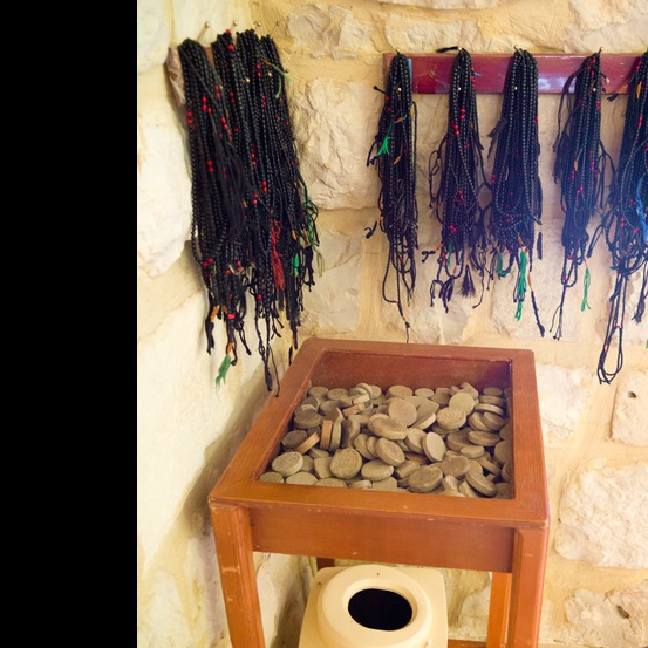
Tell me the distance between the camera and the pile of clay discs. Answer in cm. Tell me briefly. Maybe 134 cm.
